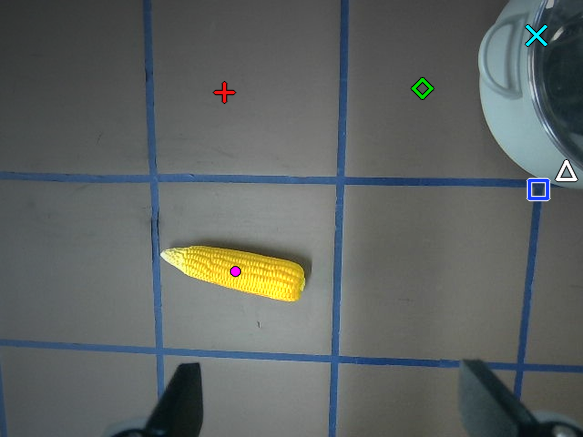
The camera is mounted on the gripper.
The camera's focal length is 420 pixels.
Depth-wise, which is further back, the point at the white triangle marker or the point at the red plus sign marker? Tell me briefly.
Farther: the point at the red plus sign marker
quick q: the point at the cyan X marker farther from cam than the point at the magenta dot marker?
Nope.
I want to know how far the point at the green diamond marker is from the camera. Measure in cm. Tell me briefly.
It's 50.4 centimetres away.
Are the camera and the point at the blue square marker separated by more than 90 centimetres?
Nope.
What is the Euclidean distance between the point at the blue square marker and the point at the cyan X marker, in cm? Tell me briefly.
That's roughly 21.3 centimetres.
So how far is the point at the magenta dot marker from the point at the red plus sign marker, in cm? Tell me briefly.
They're about 22.1 centimetres apart.
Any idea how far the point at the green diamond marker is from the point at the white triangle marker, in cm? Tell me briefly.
approx 18.4 centimetres
